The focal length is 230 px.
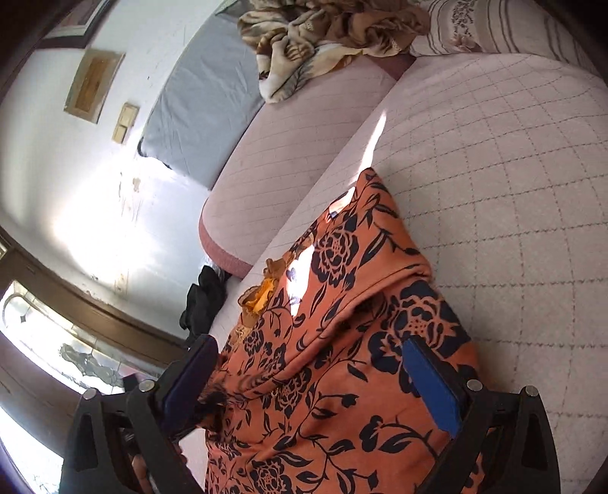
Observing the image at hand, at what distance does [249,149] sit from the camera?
1.717 ft

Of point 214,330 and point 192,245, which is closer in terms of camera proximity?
point 214,330

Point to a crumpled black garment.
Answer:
[203,300]

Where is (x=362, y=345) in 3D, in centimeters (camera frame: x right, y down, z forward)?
(4.2, 6.2, 17.3)

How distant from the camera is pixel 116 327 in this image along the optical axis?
39.21 inches

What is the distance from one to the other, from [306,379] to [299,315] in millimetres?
71

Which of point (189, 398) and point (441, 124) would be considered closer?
point (189, 398)

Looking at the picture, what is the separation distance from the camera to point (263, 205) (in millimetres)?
565

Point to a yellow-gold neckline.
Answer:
[258,298]

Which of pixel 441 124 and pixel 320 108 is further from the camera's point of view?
pixel 320 108

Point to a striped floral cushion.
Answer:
(494, 27)

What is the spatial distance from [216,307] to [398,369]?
64.4cm

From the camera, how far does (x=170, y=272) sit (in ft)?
3.47

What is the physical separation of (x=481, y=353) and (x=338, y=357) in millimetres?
119

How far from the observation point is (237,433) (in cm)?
28.2

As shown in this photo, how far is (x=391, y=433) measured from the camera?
0.12 m

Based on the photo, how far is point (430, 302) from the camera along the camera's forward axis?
0.14 m

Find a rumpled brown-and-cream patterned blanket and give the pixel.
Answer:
[323, 34]

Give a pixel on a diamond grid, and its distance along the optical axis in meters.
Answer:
(494, 190), 0.128 meters

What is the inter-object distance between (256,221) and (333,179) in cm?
25.6

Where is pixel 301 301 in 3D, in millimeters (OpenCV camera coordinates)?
(-8, 39, 264)

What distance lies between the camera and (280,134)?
47.6 centimetres
